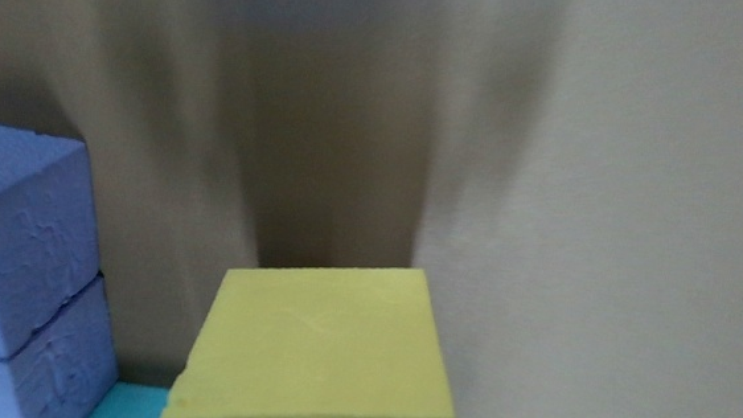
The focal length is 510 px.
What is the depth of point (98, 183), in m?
0.200
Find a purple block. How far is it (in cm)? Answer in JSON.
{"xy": [13, 232], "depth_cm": 16.3}
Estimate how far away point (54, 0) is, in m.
0.167
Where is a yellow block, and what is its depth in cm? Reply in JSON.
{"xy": [307, 417], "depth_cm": 10.1}
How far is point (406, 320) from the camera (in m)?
0.128
